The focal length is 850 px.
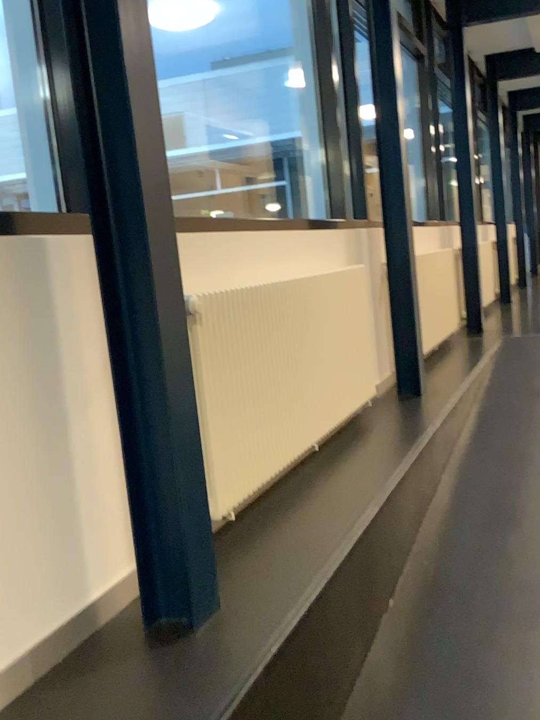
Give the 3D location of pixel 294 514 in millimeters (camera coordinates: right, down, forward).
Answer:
(89, 563, 3097)

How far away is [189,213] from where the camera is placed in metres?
3.05

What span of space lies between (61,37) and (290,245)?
1.77 meters

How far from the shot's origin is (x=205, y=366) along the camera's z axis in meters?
2.79

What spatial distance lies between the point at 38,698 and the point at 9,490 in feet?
1.55

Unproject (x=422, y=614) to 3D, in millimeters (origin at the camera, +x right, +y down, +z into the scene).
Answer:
(548, 914, 3039)

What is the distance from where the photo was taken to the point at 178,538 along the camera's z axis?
220 centimetres

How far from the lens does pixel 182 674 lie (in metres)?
1.99

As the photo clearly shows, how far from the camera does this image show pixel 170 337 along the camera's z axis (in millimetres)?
2172

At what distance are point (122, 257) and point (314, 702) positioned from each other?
1.30m

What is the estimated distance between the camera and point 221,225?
323 cm

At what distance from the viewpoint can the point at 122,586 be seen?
2434mm

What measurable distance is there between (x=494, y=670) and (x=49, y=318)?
173 centimetres

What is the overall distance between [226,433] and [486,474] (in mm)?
1888

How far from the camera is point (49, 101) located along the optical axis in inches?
95.8

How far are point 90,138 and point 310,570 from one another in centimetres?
138

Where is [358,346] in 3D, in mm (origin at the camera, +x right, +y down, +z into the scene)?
(467, -73, 4475)

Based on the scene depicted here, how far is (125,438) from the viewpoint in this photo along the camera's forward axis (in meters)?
2.20
